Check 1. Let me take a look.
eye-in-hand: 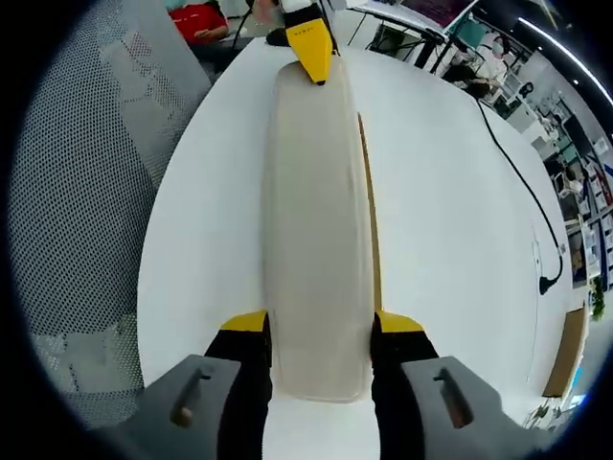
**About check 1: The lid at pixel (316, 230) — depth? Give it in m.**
about 0.098 m

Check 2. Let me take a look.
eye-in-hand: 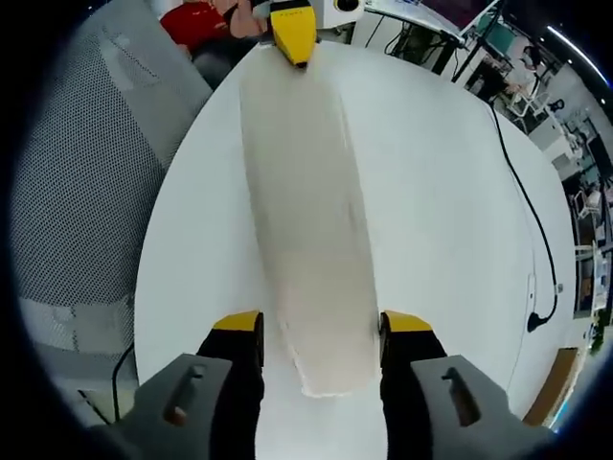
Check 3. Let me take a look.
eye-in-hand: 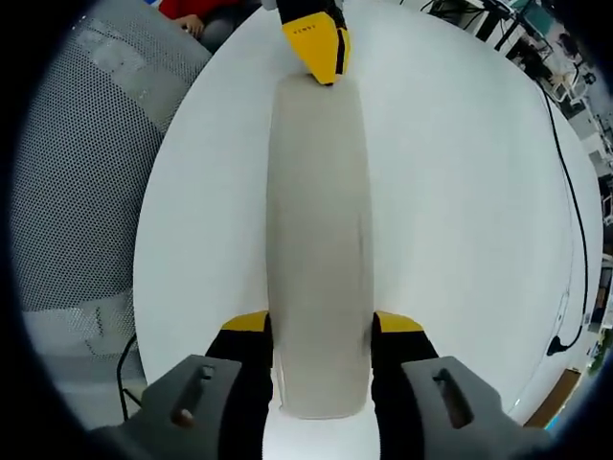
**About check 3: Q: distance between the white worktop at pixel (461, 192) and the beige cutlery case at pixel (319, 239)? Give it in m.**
about 0.124 m

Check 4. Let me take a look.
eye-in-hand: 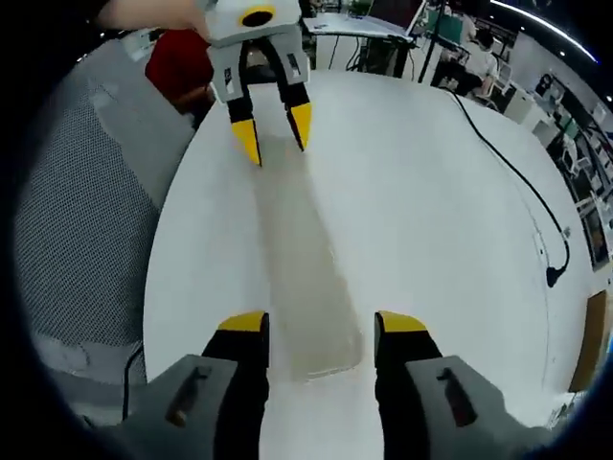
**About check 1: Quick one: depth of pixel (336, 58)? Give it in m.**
about 0.110 m

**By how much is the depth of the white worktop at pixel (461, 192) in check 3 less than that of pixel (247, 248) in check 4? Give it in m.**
0.057 m

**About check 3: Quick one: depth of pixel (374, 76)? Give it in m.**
about 0.147 m

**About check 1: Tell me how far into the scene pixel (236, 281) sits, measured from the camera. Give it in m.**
about 0.140 m

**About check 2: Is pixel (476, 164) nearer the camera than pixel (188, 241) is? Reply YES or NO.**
NO

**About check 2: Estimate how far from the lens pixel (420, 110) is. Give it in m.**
about 0.260 m

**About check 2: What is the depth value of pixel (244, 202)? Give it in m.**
about 0.191 m

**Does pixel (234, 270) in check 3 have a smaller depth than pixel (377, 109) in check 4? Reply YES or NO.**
YES

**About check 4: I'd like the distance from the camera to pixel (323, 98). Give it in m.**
about 0.316 m

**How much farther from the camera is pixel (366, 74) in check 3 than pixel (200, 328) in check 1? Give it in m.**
0.025 m

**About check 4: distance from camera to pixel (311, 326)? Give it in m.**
about 0.157 m

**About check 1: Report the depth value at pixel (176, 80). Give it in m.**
about 0.158 m

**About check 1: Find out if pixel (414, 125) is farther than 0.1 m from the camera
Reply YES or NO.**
YES

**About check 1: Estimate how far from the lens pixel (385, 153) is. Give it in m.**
about 0.205 m

